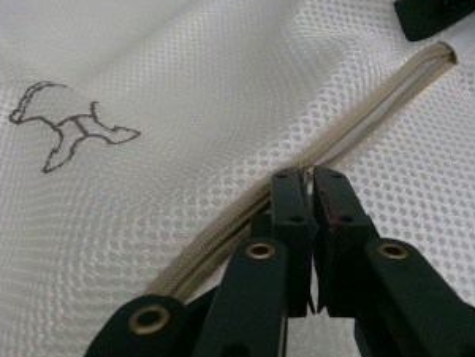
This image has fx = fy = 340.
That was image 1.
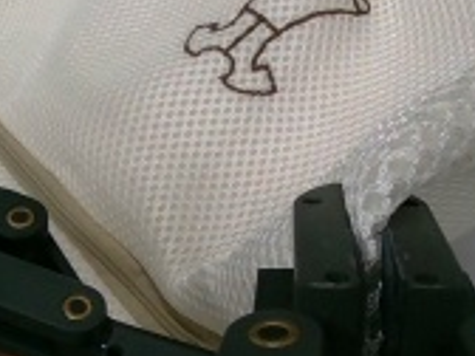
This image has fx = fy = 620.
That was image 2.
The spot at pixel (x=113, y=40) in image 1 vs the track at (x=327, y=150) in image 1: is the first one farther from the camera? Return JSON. {"result": true}
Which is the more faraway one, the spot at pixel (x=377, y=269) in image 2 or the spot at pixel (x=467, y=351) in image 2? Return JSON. {"result": "spot at pixel (x=377, y=269) in image 2"}
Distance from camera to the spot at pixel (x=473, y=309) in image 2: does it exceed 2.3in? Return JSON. {"result": true}
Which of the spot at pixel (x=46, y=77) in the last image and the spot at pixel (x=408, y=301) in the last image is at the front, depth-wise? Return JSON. {"result": "spot at pixel (x=408, y=301) in the last image"}
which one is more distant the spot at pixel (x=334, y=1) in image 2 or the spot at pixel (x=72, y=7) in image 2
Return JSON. {"result": "spot at pixel (x=72, y=7) in image 2"}
